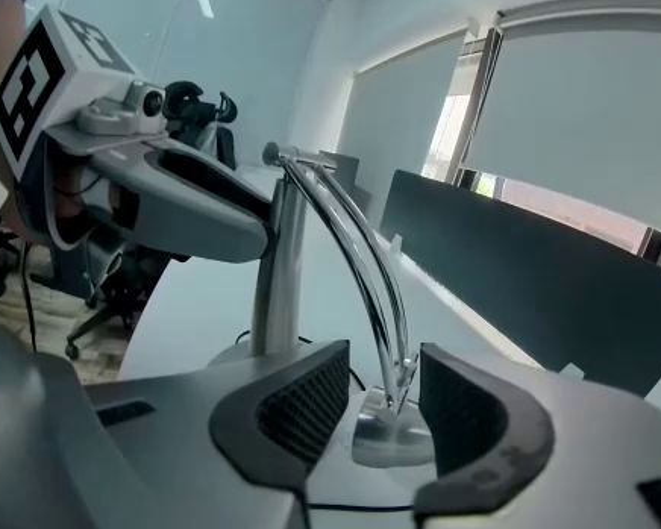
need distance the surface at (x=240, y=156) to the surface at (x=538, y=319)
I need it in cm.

212.4 centimeters

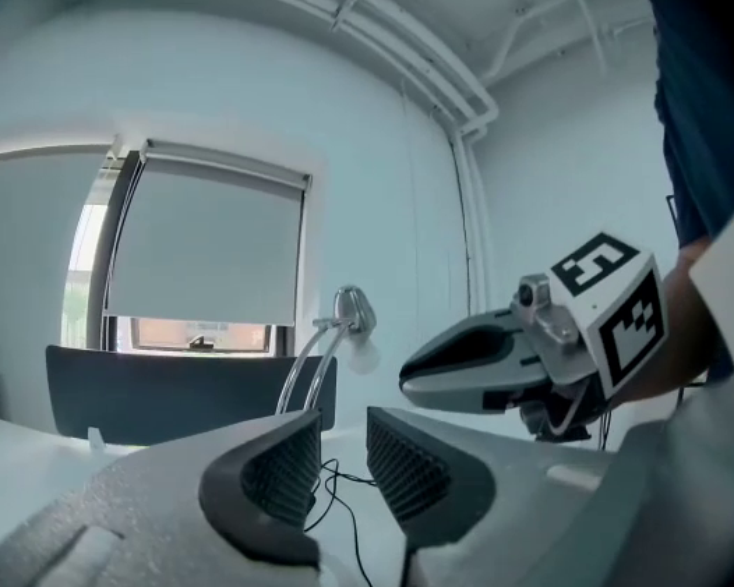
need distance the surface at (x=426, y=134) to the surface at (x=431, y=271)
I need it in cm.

109.5 centimeters

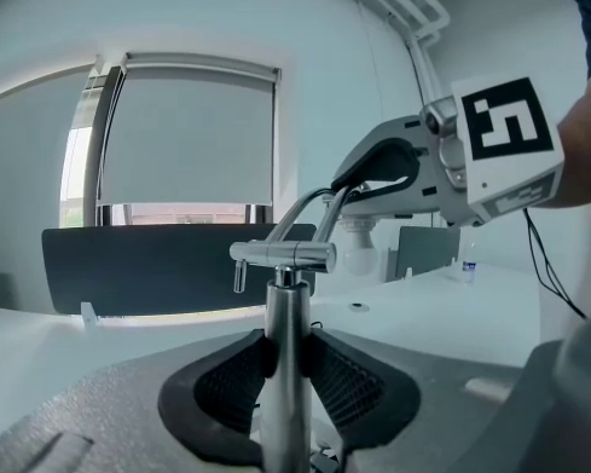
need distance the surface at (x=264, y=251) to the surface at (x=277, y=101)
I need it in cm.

93.4 centimeters

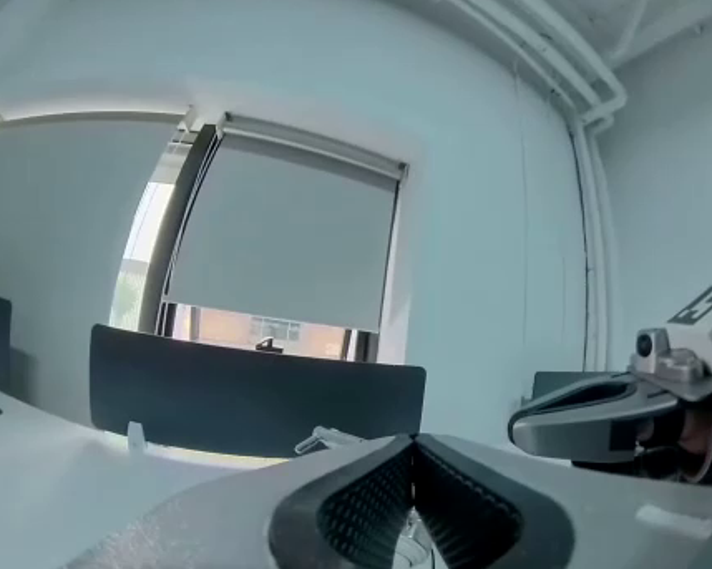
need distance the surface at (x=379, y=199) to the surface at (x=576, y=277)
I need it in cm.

108.6 centimeters

